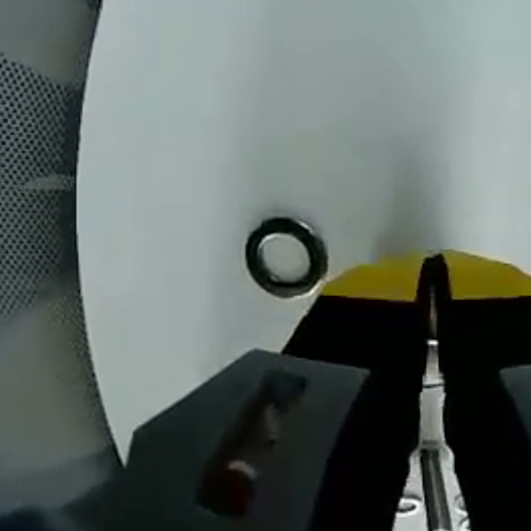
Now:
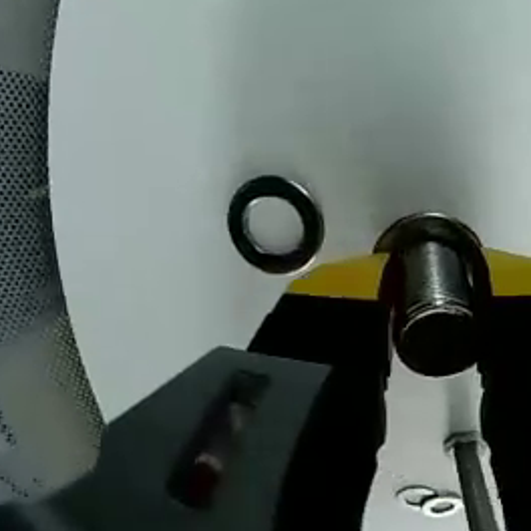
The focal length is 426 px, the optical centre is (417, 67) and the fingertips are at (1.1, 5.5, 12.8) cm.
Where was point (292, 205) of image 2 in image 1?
[300, 241]
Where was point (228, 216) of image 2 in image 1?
[245, 248]
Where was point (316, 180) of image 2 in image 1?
[321, 218]
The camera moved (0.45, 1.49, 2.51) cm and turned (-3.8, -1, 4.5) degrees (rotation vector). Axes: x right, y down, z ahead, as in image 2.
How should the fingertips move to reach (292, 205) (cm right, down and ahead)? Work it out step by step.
Same point in image 1: (300, 241)
Lens distortion: significant, but it mostly cancels in the depth
Without the rotation = (300, 241) rotated by (3.8, 1, -4.5) degrees = (323, 216)
Parallax in x = 323 - 292 = 31 px
Pixels from centre = 323 - 417 = -94 px
Depth = (focal length · move right - pixels from centre · move ahead) / parallax = (426 · 0.45 - (-94) · 2.51) / 31 = (191.7 - (-235.94)) / 31 = 427.64 / 31 = 13.8 cm
Right of the camera ≈ -4.3 cm
Down from the camera ≈ 4.8 cm
From the fingertips = (right, down, depth) - fingertips = (-4.3, 4.8, 13.8) - (1.1, 5.5, 12.8) = (-5.4, -0.7, 1.0) cm
Would the fingertips close on that exact spot? no
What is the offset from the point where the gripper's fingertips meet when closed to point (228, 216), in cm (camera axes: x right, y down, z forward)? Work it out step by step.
Same point in image 1: (245, 248)
Lens distortion: significant, but it mostly cancels in the depth
Without the rotation = (245, 248) rotated by (3.8, 1, -4.5) degrees = (271, 227)
Parallax in x = 271 - 228 = 43 px
Pixels from centre = 271 - 417 = -146 px
Depth = (focal length · move right - pixels from centre · move ahead) / parallax = (426 · 0.45 - (-146) · 2.51) / 43 = (191.7 - (-366.46)) / 43 = 558.16 / 43 = 13.0 cm
Right of the camera ≈ -6.5 cm
Down from the camera ≈ 5.1 cm
From the fingertips = (right, down, depth) - fingertips = (-6.5, 5.1, 13.0) - (1.1, 5.5, 12.8) = (-7.6, -0.4, 0.2) cm
Would the fingertips close on that exact spot? no
